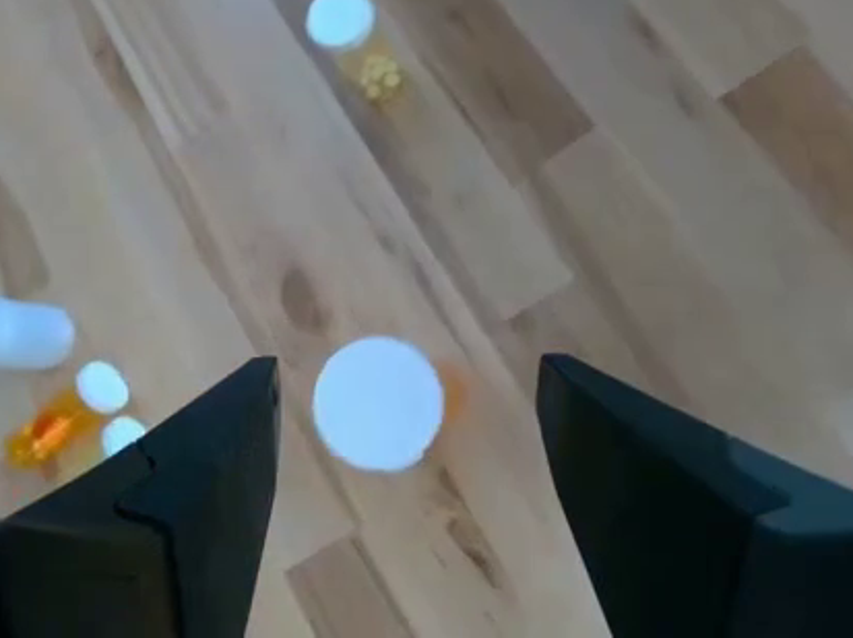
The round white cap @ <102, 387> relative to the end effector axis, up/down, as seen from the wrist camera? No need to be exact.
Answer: Down: 11 centimeters.
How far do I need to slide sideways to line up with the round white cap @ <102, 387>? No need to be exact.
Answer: Left: 13 centimeters.
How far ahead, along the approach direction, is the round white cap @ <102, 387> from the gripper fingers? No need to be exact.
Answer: 19 centimeters.
